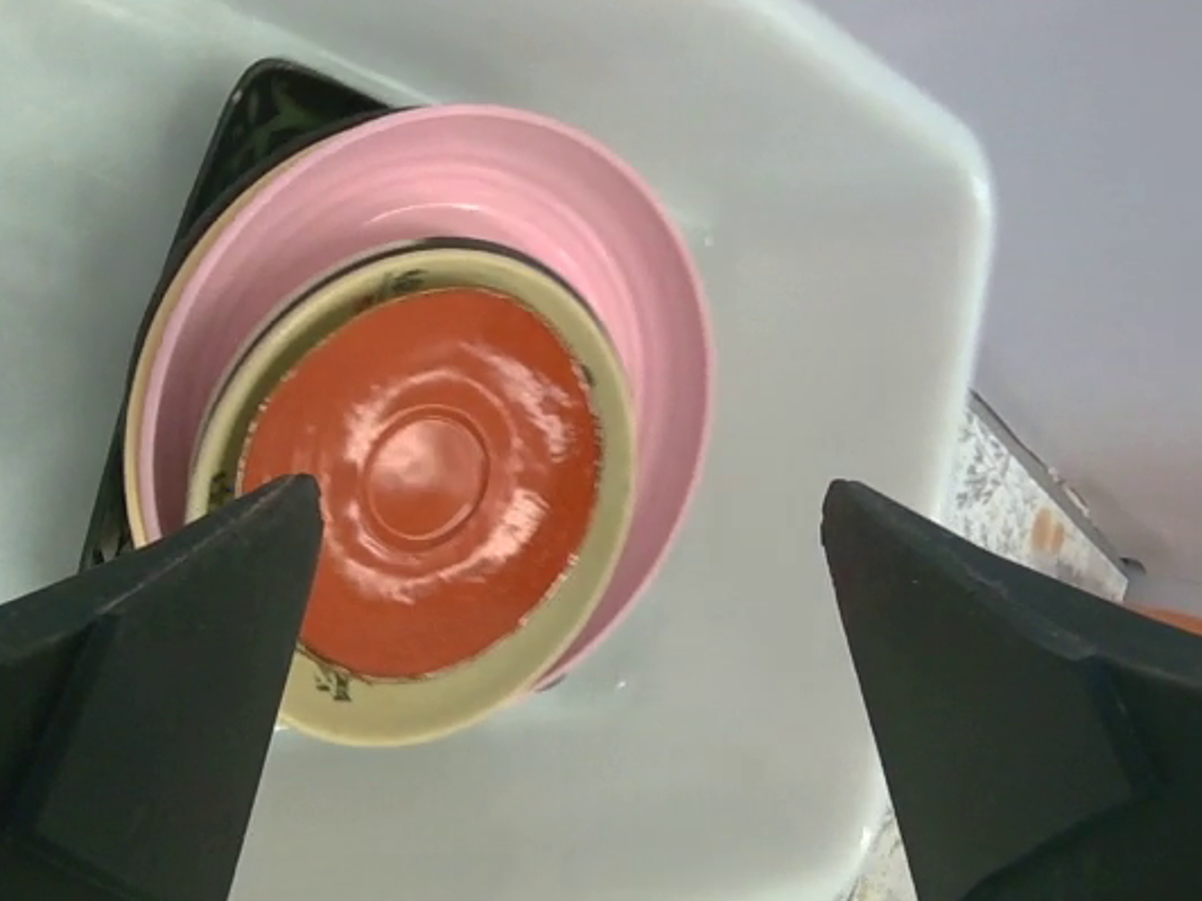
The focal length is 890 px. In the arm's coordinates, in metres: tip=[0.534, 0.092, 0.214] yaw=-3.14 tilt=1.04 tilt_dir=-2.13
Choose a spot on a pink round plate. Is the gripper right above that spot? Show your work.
Pink round plate: pixel (498, 175)
Going straight down, the gripper lands at: (286, 440)
Error right in the picture ~ 0.067 m
Error up in the picture ~ 0.077 m
Picture right, in the arm's axes = (cos(yaw), sin(yaw)) = (cos(-3.14), sin(-3.14)) = (-1.000, -0.002)
Picture up, in the arm's axes = (-sin(yaw), cos(yaw)) = (0.002, -1.000)
Move = error right * picture right + error up * picture up = 0.067 * (-1.000, -0.002) + 0.077 * (0.002, -1.000) = (-0.067, -0.077) m
New position = tip + move = (0.534, 0.092) + (-0.067, -0.077) = (0.467, 0.015) m
Distance to move = sqrt((-0.067)**2 + (-0.077)**2) = 0.102 m
Lined up (within 0.02 m)? 0.102 >= 0.02, so no
